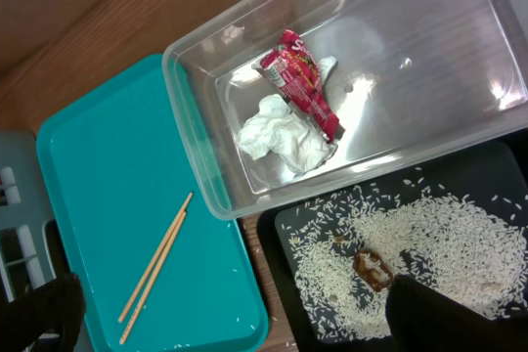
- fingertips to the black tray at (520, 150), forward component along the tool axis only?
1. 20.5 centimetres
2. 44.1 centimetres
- 1
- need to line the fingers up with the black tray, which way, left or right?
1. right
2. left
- 1
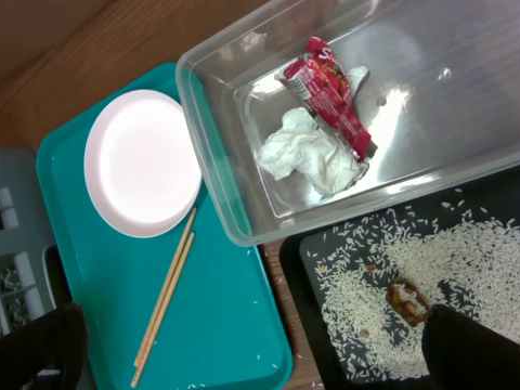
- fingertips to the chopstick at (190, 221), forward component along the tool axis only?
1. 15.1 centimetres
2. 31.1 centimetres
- 2
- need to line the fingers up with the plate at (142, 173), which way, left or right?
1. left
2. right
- 1
